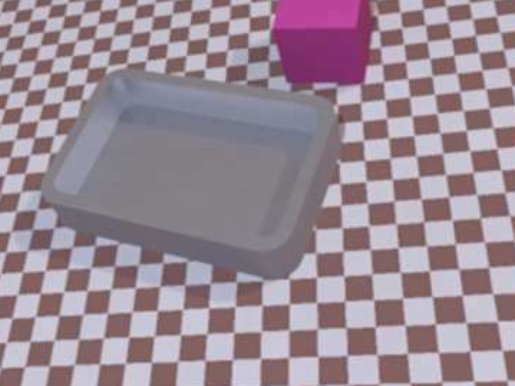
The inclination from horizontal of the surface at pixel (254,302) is 0°.
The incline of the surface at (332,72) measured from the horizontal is 90°.
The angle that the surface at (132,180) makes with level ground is 0°.
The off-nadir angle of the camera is 35°.
